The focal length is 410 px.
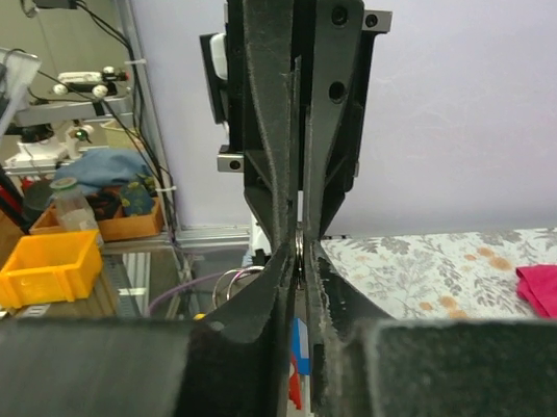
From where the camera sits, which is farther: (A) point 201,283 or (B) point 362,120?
(A) point 201,283

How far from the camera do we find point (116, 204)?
94.0cm

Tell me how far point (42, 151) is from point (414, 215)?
3.714 feet

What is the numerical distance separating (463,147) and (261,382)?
86.3 centimetres

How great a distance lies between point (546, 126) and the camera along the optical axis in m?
0.79

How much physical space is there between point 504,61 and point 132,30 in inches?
26.97

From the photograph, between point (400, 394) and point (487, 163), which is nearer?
point (400, 394)

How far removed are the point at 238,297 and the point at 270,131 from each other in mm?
94

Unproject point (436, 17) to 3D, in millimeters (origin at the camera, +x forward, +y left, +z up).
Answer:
(701, -283, 343)

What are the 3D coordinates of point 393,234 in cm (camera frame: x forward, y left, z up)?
(92.7, -26.4, -6.0)

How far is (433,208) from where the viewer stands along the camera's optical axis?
89.0 centimetres

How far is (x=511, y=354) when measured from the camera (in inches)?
1.25

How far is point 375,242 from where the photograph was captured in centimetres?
83.4

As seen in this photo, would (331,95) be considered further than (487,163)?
No

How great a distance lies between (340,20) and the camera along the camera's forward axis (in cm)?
17.3

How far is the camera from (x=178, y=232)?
92.5 cm

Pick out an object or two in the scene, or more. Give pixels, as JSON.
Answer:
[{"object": "keyring", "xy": [298, 238]}]

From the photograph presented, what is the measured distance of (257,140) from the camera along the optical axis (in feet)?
0.67
